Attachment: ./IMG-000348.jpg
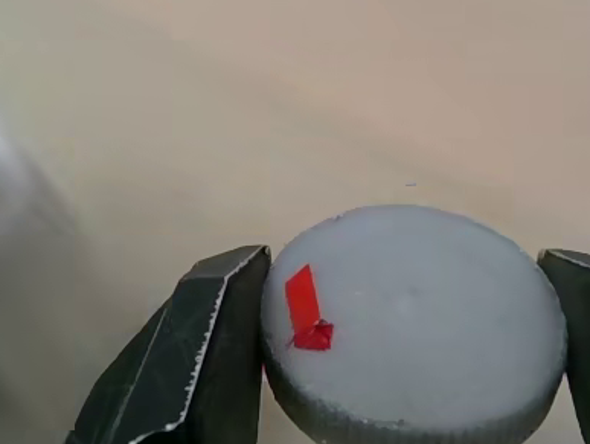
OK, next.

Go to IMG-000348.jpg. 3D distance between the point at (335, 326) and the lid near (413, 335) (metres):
0.011
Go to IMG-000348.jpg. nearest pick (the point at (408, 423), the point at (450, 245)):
point at (408, 423)
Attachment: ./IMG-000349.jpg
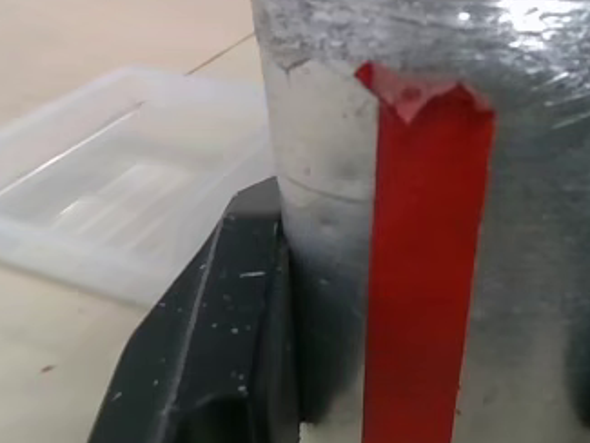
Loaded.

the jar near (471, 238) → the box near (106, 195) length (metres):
0.280
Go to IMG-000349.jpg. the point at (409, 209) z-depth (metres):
0.062
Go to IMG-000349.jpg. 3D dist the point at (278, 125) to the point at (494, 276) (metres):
0.025
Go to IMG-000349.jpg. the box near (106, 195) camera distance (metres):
0.324
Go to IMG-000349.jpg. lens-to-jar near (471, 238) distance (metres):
0.062
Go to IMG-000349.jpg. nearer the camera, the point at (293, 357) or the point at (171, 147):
point at (293, 357)
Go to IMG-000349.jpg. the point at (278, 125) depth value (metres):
0.070
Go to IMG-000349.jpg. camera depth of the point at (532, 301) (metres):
0.065
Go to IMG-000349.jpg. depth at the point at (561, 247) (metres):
0.062
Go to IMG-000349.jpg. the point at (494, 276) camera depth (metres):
0.063
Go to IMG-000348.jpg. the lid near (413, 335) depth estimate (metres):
0.081
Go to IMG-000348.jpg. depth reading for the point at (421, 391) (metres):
0.076
